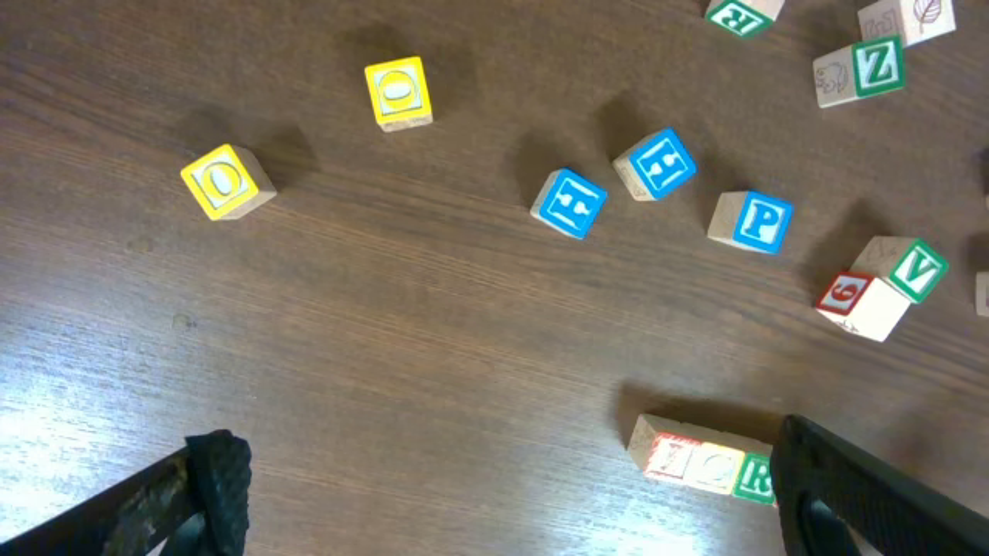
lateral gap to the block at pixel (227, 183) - left: 14.1 centimetres
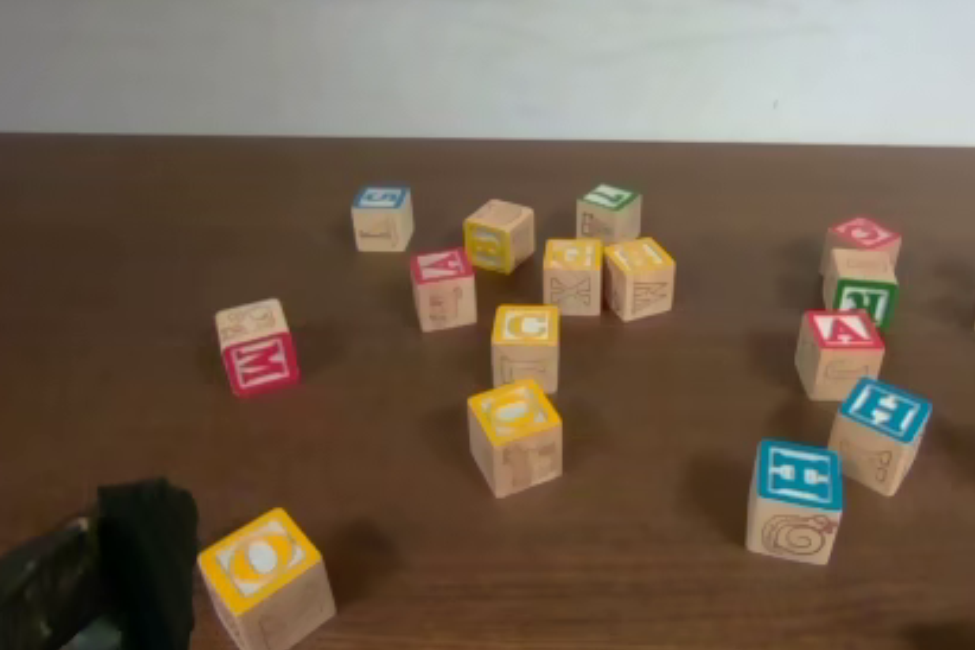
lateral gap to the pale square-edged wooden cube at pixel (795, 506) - right: 7.9 centimetres
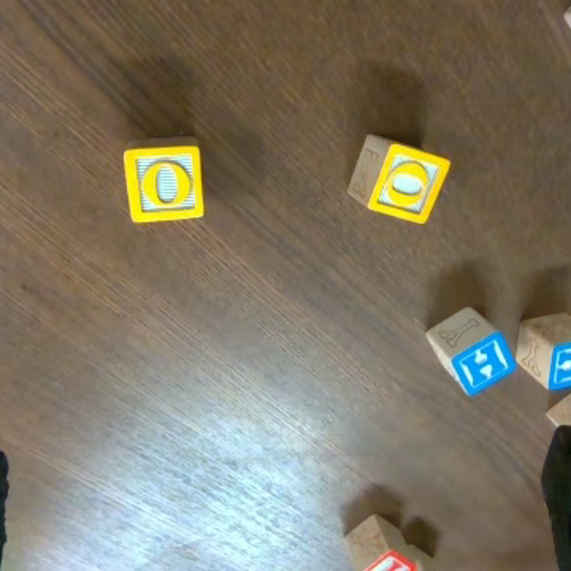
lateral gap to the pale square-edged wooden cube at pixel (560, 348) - right: 16.4 centimetres
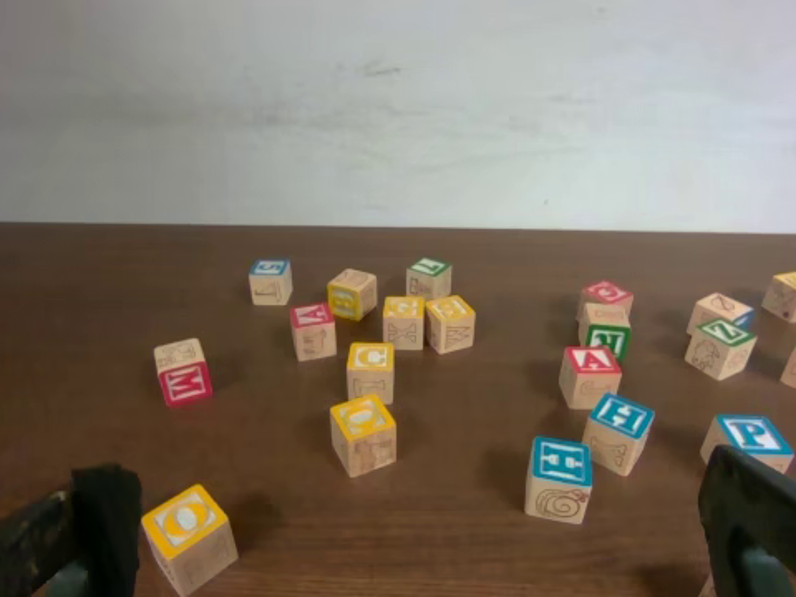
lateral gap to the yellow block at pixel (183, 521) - left: 10.2 centimetres
